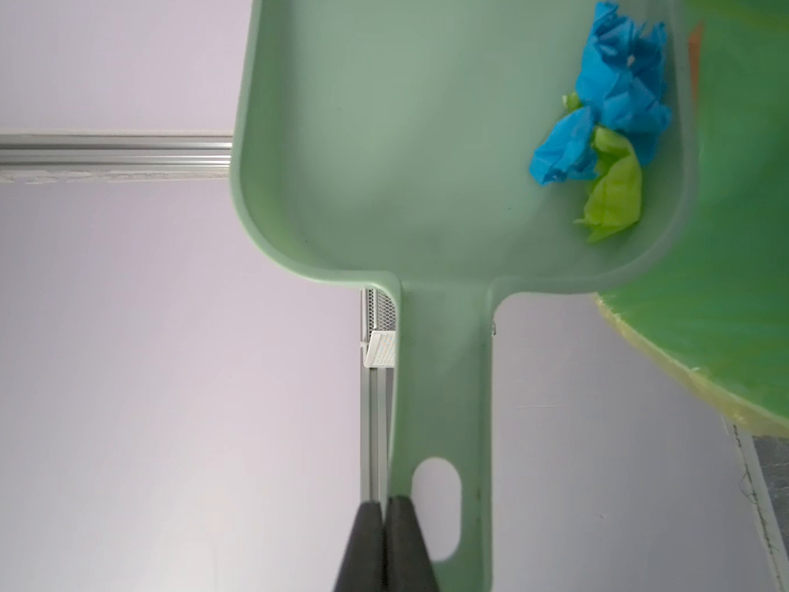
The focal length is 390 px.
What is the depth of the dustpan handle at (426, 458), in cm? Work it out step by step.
True size ≈ 2.3 cm
Edges: (391, 458), (490, 458)
Size in pixels = 490 - 391 = 99 px
Distance = focal length * true size / size in pixels = 390 * 2.3 / 99 = 9.1 cm
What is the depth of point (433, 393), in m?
0.096
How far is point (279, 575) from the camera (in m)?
0.413
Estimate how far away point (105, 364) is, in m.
0.473
